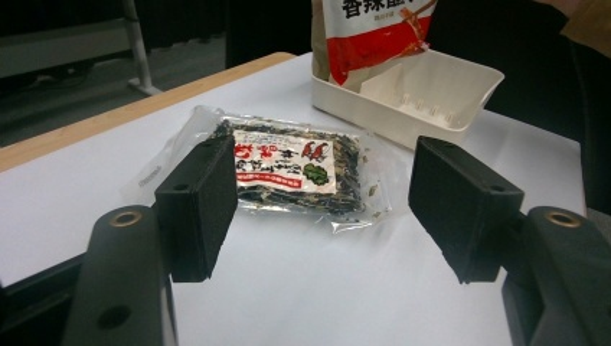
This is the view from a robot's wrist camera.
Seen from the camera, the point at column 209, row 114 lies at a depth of 15.8 inches.
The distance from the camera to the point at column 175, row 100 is 18.7 inches.
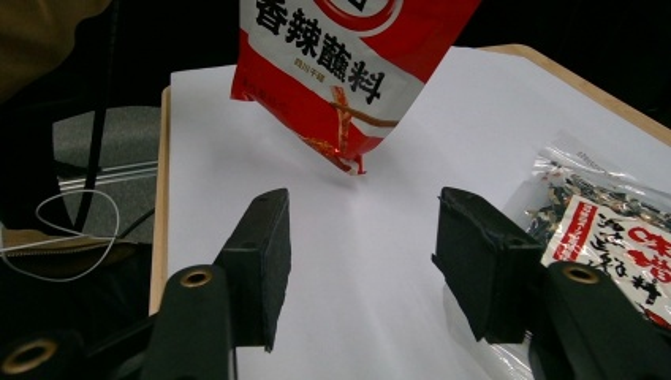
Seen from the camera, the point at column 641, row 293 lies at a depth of 8.8 inches.
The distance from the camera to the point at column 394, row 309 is 9.0 inches.
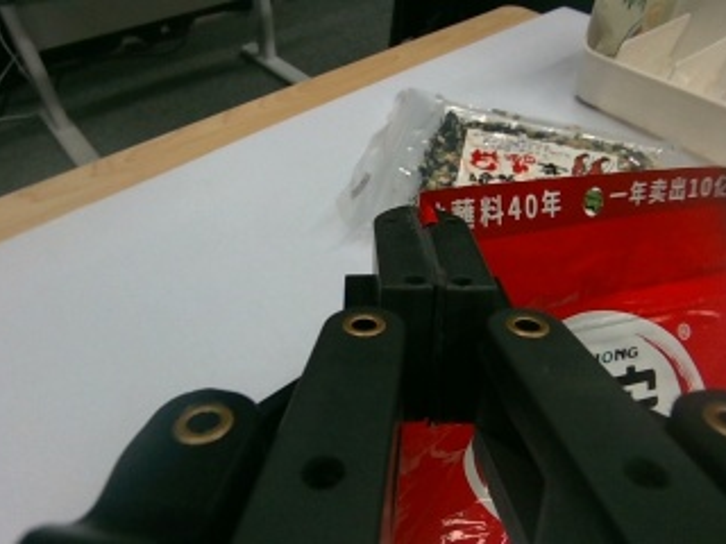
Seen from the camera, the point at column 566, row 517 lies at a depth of 2.1 inches.
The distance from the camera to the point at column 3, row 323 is 10.9 inches.
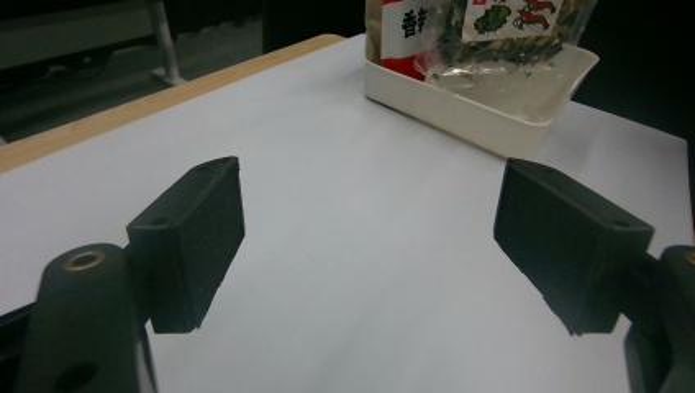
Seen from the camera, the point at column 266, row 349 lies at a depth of 8.2 inches.
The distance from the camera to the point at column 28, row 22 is 50.0 inches.
